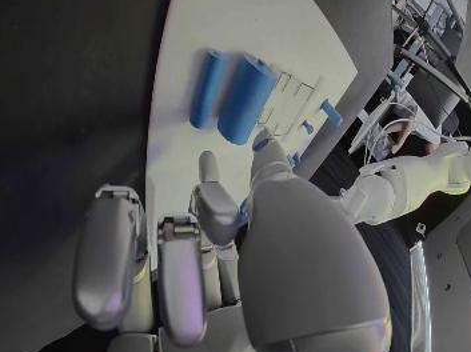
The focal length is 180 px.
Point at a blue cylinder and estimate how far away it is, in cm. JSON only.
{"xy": [254, 83], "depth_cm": 12.8}
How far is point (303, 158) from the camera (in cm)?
49.4
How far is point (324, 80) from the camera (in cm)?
24.7
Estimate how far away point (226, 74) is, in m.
0.13
